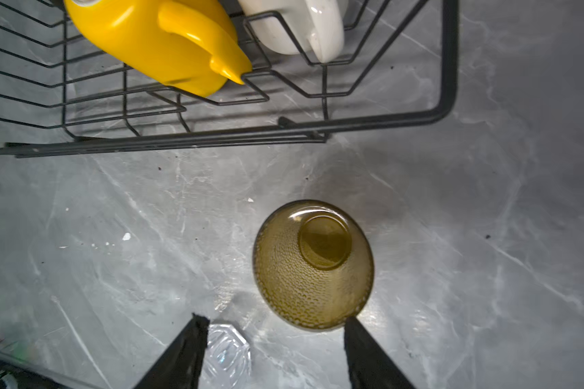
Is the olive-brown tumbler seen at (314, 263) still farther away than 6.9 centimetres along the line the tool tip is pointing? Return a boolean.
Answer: false
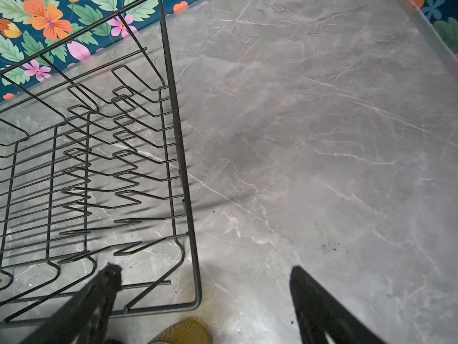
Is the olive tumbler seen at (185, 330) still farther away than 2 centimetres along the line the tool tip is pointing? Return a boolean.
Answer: true
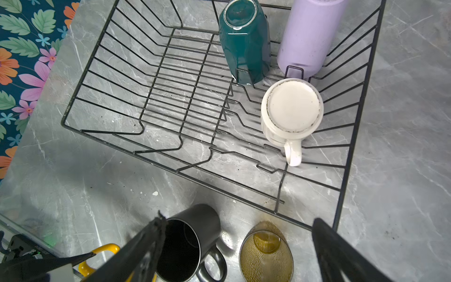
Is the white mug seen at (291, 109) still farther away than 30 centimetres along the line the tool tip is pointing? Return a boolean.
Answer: false
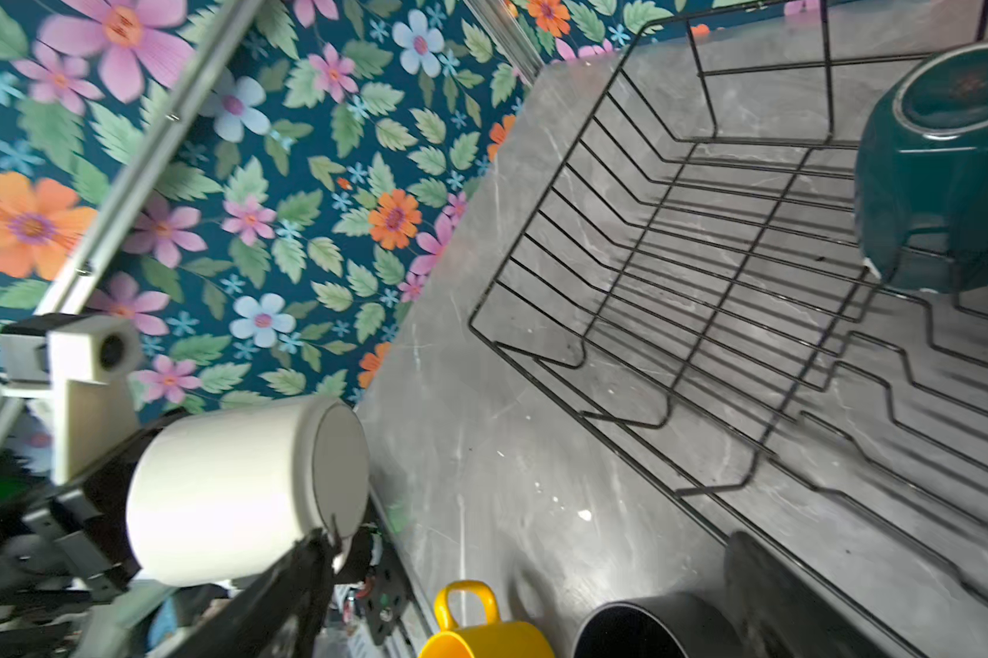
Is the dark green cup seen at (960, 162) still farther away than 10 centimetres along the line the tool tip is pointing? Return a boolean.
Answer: true
